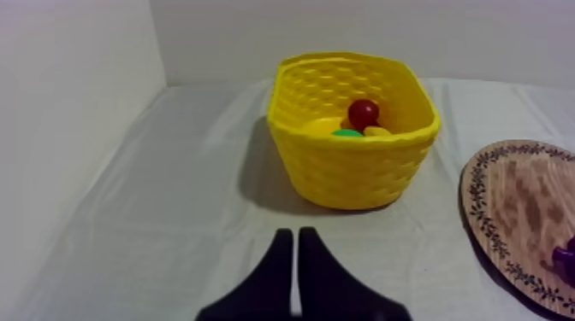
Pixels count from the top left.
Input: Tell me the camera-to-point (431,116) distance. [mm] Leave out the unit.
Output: 323
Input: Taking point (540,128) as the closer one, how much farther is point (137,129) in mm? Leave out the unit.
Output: 124
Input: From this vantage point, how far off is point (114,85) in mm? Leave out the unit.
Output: 518
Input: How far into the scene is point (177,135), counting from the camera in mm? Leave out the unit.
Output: 547
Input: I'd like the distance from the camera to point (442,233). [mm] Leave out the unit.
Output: 330
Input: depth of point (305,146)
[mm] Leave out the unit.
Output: 306
